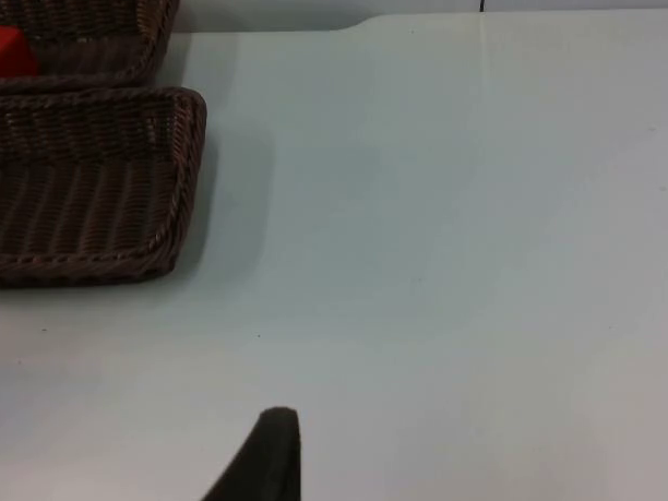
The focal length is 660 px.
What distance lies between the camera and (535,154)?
573 mm

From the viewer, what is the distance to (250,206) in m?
0.554

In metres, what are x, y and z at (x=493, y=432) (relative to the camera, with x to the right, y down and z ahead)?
(0.098, 0.112, 0.409)

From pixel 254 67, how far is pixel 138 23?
13.6cm

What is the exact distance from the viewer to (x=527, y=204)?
0.534m

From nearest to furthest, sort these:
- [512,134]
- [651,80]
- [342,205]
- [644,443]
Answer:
[644,443], [342,205], [512,134], [651,80]

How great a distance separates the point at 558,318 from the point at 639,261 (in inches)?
3.23

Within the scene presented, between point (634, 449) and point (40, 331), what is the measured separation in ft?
1.329

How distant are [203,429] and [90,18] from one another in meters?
0.488

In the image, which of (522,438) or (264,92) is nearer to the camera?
(522,438)

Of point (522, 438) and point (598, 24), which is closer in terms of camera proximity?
point (522, 438)

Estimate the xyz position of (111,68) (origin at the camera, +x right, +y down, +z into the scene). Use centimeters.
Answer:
(-22.1, -18.2, 67.3)

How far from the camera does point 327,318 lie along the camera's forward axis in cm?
47.4

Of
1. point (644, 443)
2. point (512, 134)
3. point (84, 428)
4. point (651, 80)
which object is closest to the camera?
point (644, 443)

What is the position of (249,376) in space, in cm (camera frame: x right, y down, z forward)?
(-5.7, 8.5, 44.7)

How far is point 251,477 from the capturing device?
88 mm

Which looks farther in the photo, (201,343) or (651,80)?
(651,80)

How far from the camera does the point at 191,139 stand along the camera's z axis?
20.34 inches

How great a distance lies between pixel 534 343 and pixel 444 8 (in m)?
0.427

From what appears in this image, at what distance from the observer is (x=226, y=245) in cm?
52.8

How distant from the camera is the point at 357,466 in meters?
0.401

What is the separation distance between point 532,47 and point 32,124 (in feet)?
1.555

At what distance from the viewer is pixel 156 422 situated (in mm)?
429
